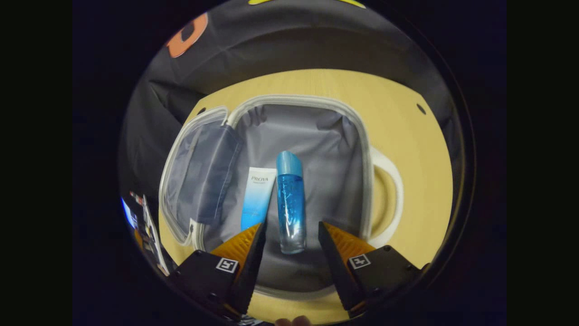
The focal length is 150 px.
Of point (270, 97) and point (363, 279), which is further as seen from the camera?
point (270, 97)

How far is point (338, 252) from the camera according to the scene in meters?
0.089

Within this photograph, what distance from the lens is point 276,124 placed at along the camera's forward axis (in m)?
0.238

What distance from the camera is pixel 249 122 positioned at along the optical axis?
0.238m

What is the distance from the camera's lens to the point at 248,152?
236mm

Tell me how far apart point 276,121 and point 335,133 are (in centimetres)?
10.2

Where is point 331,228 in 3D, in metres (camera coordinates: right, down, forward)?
(0.043, 0.055, 0.127)

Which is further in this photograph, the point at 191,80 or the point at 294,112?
the point at 191,80

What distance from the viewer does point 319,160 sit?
20.9 centimetres

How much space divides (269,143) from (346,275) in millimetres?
224

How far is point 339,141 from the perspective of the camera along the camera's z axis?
0.665 ft

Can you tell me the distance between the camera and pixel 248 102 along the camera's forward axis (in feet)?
0.707

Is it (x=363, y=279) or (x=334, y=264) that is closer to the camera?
(x=363, y=279)

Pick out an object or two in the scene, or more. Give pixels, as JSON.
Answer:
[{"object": "blue bottle", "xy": [289, 203]}, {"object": "suitcase handle", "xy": [399, 191]}, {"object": "white-and-blue tube", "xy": [257, 197]}]

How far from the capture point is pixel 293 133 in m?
0.230

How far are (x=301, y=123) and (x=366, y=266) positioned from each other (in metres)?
0.224

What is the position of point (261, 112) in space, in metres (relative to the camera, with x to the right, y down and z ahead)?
(-0.042, -0.123, 0.226)
